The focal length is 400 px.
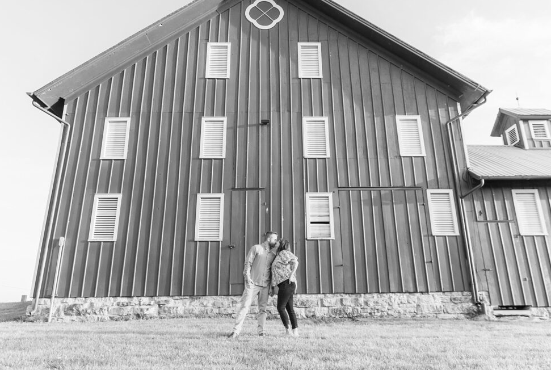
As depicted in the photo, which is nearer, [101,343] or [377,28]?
[101,343]

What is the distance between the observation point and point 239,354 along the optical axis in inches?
246

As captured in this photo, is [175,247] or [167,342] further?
[175,247]

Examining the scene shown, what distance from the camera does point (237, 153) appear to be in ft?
42.1

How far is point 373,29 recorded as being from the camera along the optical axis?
45.0 ft

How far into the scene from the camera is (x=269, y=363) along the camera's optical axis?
19.2ft

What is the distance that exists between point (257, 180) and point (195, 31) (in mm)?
6260

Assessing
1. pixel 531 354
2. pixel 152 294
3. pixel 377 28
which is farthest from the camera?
pixel 377 28

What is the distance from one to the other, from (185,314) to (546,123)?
1719cm

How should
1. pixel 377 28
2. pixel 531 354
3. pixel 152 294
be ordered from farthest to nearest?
1. pixel 377 28
2. pixel 152 294
3. pixel 531 354

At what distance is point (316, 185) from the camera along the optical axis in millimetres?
12520

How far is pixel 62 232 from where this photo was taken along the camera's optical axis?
11.9 m

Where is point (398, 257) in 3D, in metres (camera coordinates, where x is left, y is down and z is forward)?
(-3.69, 2.16, 11.87)

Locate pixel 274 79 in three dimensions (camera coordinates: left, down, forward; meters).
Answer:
(0.04, -3.67, 13.82)

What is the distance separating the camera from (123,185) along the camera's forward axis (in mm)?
12428

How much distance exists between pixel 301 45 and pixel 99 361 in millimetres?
11913

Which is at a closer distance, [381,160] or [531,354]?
[531,354]

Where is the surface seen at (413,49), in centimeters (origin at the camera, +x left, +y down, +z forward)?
(-472, -464, 1346)

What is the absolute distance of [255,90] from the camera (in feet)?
44.9

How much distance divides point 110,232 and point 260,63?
756cm

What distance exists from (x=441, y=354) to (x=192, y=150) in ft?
30.1

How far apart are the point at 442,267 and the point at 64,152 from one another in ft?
40.0

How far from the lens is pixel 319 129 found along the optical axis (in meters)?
13.3
